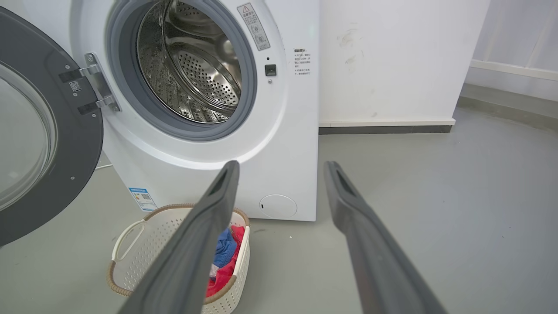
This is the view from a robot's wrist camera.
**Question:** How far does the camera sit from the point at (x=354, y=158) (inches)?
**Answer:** 37.9

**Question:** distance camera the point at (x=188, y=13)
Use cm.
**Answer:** 71.6

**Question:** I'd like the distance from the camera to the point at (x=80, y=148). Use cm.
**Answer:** 48.1

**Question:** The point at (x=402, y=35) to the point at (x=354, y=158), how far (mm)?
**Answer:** 537

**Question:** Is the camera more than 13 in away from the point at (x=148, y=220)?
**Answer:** yes

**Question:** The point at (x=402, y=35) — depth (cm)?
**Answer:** 85.7

